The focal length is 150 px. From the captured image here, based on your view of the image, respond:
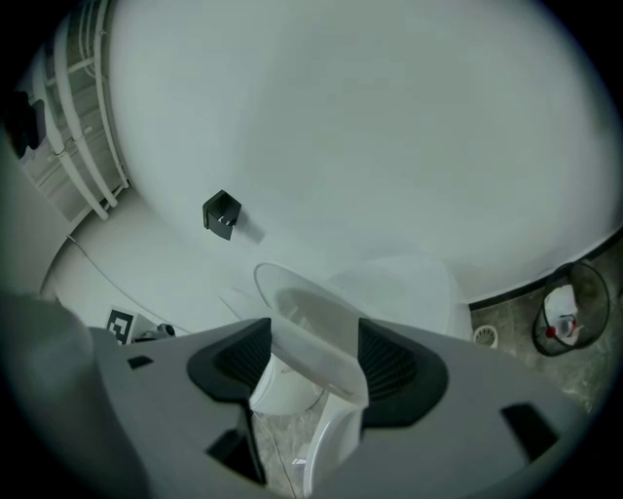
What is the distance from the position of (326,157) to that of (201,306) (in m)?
1.544

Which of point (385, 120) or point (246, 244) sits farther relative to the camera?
point (246, 244)

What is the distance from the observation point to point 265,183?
407mm

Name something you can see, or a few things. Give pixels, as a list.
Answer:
- toilet seat [304,312]

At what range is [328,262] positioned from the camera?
1.853ft

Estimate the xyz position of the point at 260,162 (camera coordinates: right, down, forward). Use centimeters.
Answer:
(-13.5, -23.0, 35.8)

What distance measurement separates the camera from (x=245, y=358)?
63 millimetres

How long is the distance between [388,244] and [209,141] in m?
0.633

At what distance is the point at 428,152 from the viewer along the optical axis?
7.89 inches

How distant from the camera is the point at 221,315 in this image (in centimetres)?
119.9

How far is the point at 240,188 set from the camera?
45.8 cm

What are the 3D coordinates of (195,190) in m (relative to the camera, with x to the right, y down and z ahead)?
(-0.543, -0.265, 0.567)

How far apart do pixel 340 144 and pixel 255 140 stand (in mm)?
217

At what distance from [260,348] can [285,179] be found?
1.261 feet

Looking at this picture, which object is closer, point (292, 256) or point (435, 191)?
point (435, 191)

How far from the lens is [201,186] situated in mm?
527

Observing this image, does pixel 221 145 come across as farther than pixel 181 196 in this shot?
No

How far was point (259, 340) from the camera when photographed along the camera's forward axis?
78 millimetres
